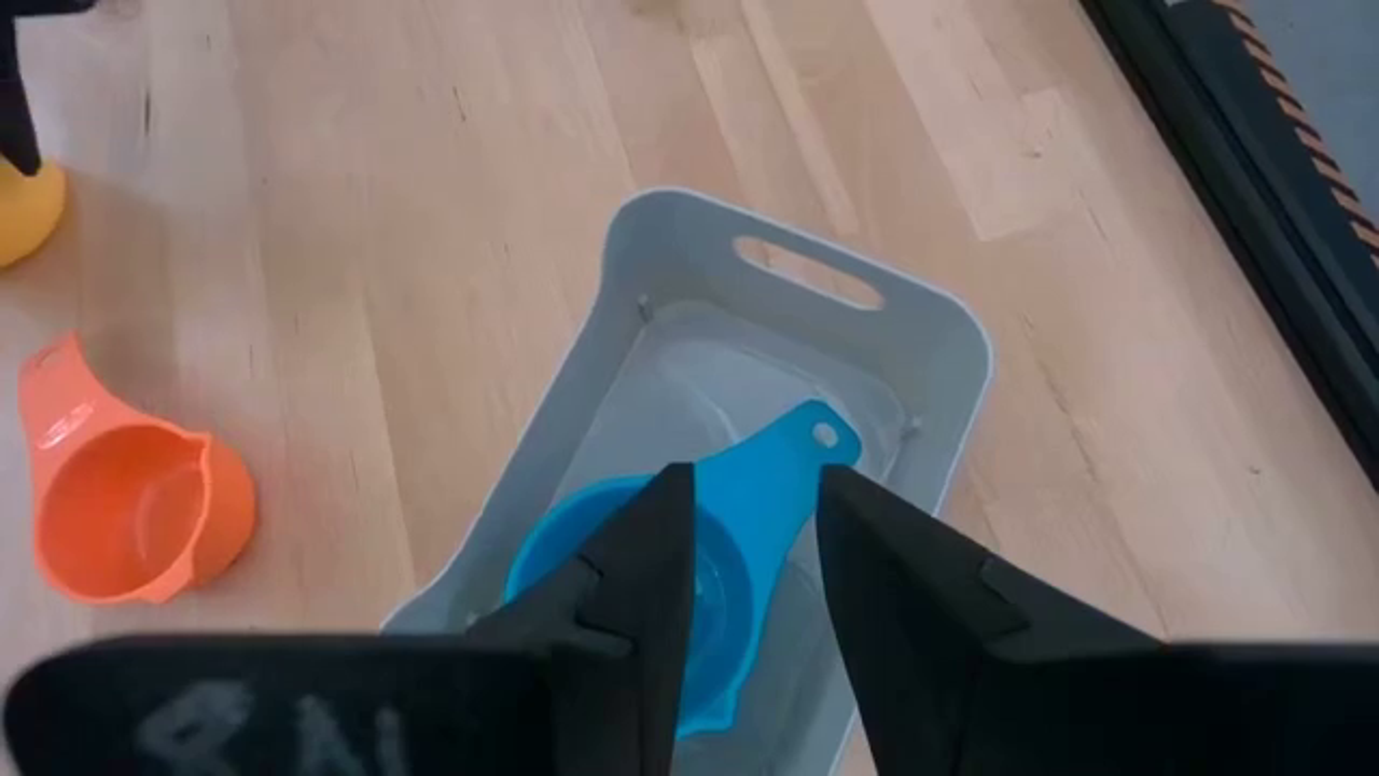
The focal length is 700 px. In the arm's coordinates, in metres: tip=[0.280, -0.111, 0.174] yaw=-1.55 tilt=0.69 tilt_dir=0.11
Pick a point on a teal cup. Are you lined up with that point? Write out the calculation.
Teal cup: pixel (722, 548)
Spot straight below the gripper: (746, 572)
Gap right in the picture ≈ -0.008 m
Gap up in the picture ≈ 0.008 m
Picture right, in the arm's axes = (cos(yaw), sin(yaw)) = (cos(-1.55), sin(-1.55)) = (0.021, -1.000)
Picture up, in the arm's axes = (-sin(yaw), cos(yaw)) = (1.000, 0.021)
Move = gap right × picture right + gap up × picture up = -0.008 × (0.021, -1.000) + 0.008 × (1.000, 0.021) = (0.008, 0.008) m
Target = tip + move = (0.280, -0.111) + (0.008, 0.008) = (0.288, -0.103) m
Distance to move = √(0.008² + 0.008²) = 0.011 m
Lined up (within 0.02 m)? 0.011 < 0.02, so yes
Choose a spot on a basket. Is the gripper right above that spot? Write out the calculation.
Basket: pixel (906, 324)
Spot straight below the gripper: (746, 572)
Gap right in the picture ≈ 0.060 m
Gap up in the picture ≈ 0.086 m
Picture right, in the arm's axes = (cos(yaw), sin(yaw)) = (cos(-1.55), sin(-1.55)) = (0.021, -1.000)
Picture up, in the arm's axes = (-sin(yaw), cos(yaw)) = (1.000, 0.021)
Move = gap right × picture right + gap up × picture up = 0.060 × (0.021, -1.000) + 0.086 × (1.000, 0.021) = (0.087, -0.058) m
Target = tip + move = (0.280, -0.111) + (0.087, -0.058) = (0.367, -0.169) m
Distance to move = √(0.087² + (-0.058)²) = 0.105 m
Lined up (within 0.02 m)? 0.105 ≥ 0.02, so no
